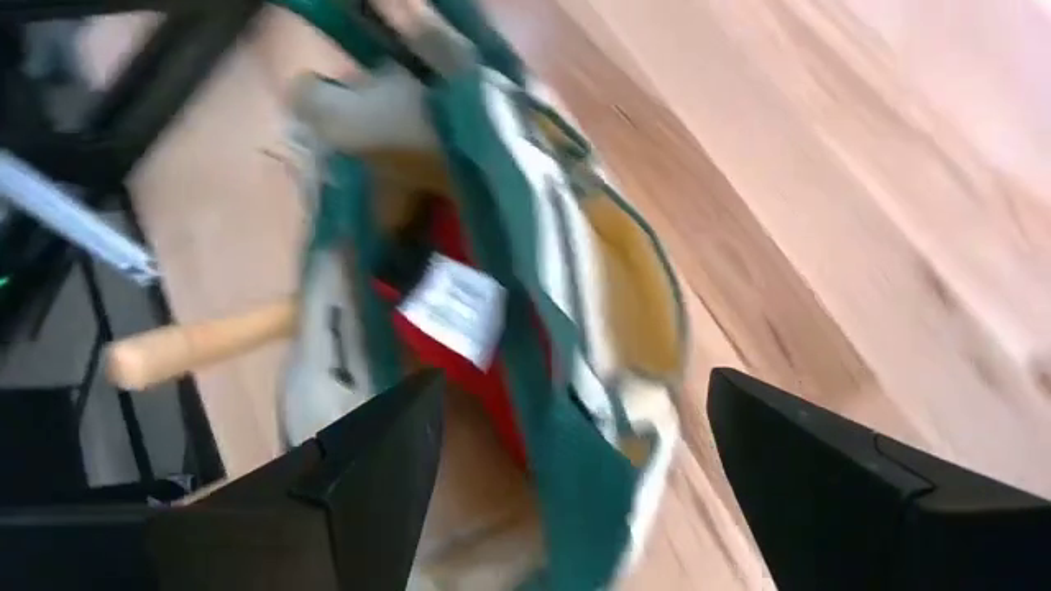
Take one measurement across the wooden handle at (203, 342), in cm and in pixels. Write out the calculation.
Physical size: about 1.4 cm
Endpoints: (197, 324), (210, 363)
Size in pixels = sqrt((210 - 197)^2 + (363 - 324)^2) = 41 px
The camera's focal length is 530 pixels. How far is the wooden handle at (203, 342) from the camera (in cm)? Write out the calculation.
Distance from the camera = focal length * physical size / size in pixels = 530 * 1.4 / 41 = 18.1 cm
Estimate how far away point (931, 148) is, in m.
0.225
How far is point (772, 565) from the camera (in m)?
0.084
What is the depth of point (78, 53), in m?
0.527
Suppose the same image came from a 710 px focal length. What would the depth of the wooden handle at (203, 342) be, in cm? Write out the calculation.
Distance from the camera = focal length * physical size / size in pixels = 710 * 1.4 / 41 = 24.2 cm
